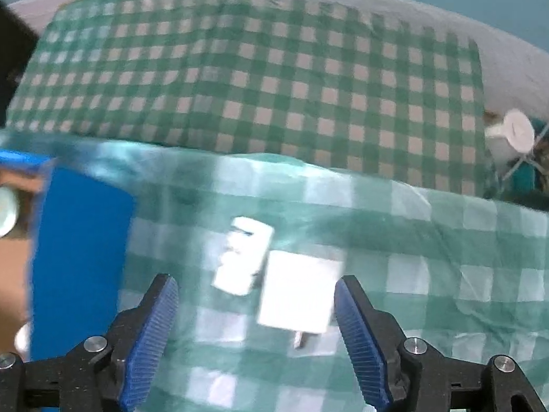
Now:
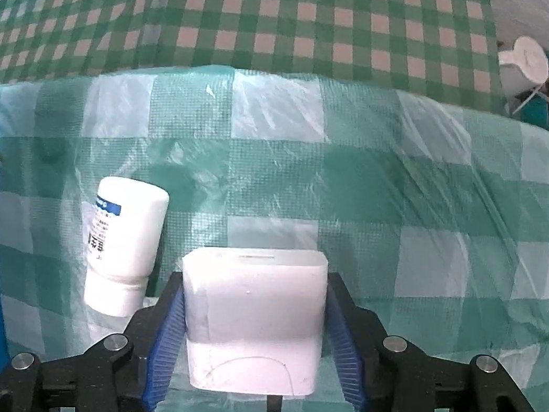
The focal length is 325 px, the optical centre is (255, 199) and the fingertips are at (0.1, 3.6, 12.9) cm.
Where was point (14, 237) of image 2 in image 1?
[145, 249]
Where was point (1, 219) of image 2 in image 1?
[133, 236]
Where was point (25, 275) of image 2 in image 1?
[151, 275]
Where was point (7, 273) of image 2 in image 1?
[132, 273]
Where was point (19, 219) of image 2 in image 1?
[152, 237]
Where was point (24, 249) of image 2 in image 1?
[155, 256]
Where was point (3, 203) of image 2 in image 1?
[137, 226]
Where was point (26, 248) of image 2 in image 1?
[157, 256]
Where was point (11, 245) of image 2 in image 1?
[141, 254]
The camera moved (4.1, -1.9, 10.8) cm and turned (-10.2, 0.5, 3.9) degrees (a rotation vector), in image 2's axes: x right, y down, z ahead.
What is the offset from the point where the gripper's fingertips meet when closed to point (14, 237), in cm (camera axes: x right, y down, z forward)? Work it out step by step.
Match in image 1: (145, 249)
Lens distortion: too large to triangulate
Depth by eye ≈ 13.5 cm
Right of the camera ≈ -12.6 cm
Down from the camera ≈ 2.0 cm
From the fingertips = (right, down, depth) - fingertips = (-12.6, 2.0, 13.5) - (0.1, 3.6, 12.9) = (-12.7, -1.6, 0.6) cm
Between the fingers? no
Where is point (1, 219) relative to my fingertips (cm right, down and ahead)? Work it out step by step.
Match in image 1: (133, 236)
Lens distortion: too large to triangulate
Depth by eye ≈ 13.6 cm
Right of the camera ≈ -13.8 cm
Down from the camera ≈ 1.1 cm
From the fingertips = (right, down, depth) - fingertips = (-13.8, 1.1, 13.6) - (0.1, 3.6, 12.9) = (-13.9, -2.5, 0.7) cm
Between the fingers? no
